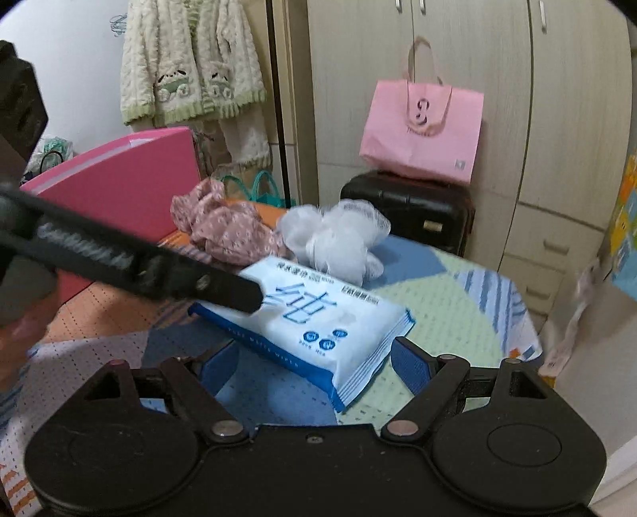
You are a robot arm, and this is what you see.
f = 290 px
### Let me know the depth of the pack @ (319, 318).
About 0.166 m.

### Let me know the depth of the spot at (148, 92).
About 0.729 m.

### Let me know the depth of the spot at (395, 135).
About 0.716 m.

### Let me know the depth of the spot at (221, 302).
About 0.131 m.

